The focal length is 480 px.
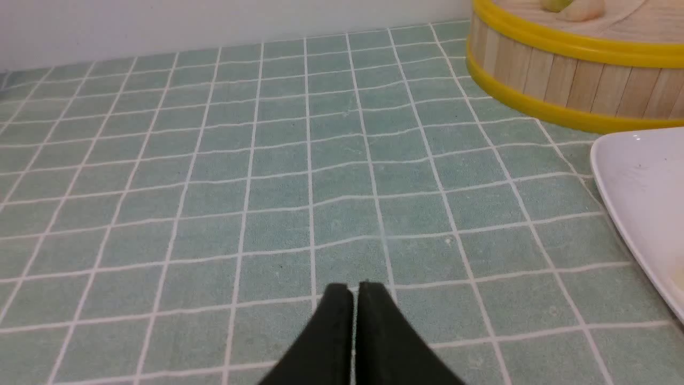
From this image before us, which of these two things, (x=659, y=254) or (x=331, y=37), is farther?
(x=331, y=37)

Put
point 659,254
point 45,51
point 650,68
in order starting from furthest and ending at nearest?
point 45,51, point 650,68, point 659,254

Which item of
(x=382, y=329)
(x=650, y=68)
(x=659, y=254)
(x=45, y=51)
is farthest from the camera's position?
(x=45, y=51)

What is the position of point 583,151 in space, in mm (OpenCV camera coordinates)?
(179, -36, 364)

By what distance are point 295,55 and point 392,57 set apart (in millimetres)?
105

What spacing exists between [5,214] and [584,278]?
40.1 centimetres

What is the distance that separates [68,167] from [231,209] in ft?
0.52

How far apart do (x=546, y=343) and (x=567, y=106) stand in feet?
0.67

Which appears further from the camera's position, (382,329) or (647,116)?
(647,116)

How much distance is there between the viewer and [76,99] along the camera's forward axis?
484mm

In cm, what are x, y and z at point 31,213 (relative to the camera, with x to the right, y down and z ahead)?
(-23.2, 1.1, 36.0)

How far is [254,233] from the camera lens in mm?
327

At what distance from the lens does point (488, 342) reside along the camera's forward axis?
0.25m

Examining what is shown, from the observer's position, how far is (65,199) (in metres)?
0.37

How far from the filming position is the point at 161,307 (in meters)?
0.29

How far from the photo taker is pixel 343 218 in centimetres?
33.0

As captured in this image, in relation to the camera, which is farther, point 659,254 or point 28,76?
point 28,76

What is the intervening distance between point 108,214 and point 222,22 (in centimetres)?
27.6

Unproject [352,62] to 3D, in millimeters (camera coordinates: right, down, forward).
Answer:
(9, -141, 500)

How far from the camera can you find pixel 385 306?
10.0cm

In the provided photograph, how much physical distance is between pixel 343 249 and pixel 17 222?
0.793 ft

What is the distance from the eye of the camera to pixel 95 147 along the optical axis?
41.9 cm

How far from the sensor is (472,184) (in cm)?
34.6
